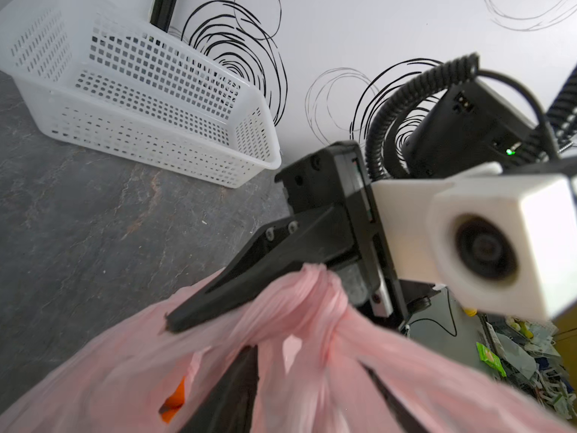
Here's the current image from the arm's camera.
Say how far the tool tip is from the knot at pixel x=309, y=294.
Roughly 21 mm

